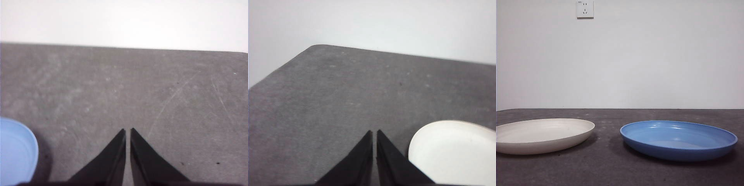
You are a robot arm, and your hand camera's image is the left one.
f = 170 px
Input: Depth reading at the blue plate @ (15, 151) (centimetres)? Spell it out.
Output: Twenty-five centimetres.
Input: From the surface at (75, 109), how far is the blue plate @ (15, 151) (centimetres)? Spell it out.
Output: Twelve centimetres.
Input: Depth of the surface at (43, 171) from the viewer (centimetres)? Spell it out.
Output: Twenty-three centimetres.
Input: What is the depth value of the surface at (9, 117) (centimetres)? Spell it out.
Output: Thirty-two centimetres.
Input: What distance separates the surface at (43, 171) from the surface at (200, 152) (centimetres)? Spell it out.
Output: Twenty-three centimetres.
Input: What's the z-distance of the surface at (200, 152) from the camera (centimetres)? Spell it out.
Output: Twenty-seven centimetres.
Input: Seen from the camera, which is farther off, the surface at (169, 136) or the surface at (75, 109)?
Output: The surface at (75, 109).
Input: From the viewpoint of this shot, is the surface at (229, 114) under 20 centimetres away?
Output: No.
